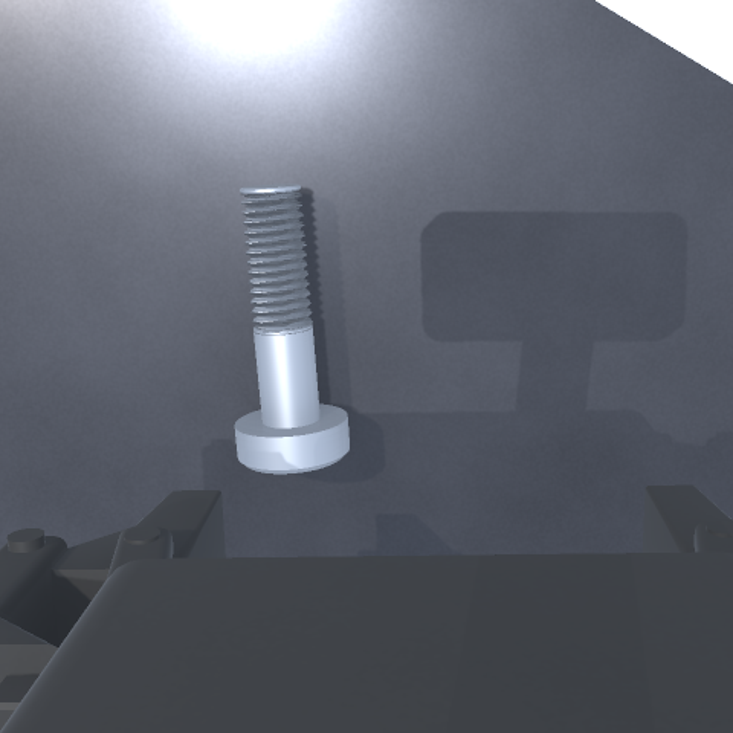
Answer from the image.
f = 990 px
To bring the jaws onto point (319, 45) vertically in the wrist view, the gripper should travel 8 cm up.
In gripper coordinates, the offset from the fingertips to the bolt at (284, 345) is 3 cm left, 2 cm up and 4 cm forward.
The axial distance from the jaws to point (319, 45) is 6 cm.
